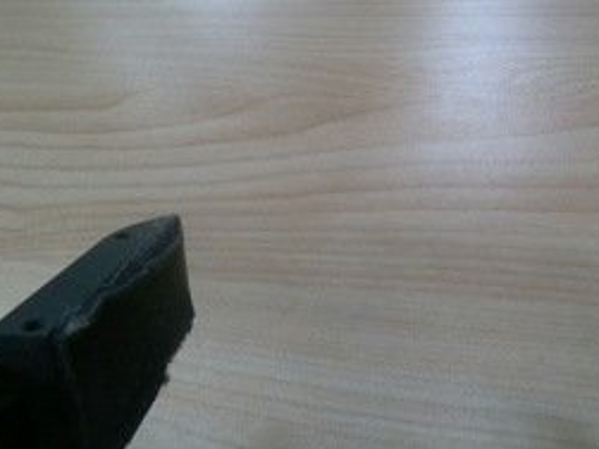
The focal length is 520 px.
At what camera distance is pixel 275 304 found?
141mm

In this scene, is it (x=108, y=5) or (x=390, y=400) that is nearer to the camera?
(x=390, y=400)

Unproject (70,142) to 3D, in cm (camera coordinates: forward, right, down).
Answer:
(20.0, -8.2, -3.0)

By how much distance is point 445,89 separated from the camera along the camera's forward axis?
0.194 m

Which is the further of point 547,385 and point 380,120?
point 380,120

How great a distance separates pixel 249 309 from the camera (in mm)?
141

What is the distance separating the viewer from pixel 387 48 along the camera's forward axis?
0.218 meters

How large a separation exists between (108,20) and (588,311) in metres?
0.246

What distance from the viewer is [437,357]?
4.88 inches

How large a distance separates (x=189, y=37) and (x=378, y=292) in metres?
0.163

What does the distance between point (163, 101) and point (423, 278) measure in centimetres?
12.8

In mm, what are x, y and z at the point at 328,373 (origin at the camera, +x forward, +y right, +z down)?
(126, 7, 36)

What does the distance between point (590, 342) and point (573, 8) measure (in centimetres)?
17.7

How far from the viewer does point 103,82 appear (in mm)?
225

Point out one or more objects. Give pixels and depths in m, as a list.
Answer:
- table (347,103): 0.195 m

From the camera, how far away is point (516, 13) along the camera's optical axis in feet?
0.743

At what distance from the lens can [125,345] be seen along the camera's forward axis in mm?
76

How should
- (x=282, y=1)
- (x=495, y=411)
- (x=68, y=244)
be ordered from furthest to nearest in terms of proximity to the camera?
(x=282, y=1)
(x=68, y=244)
(x=495, y=411)
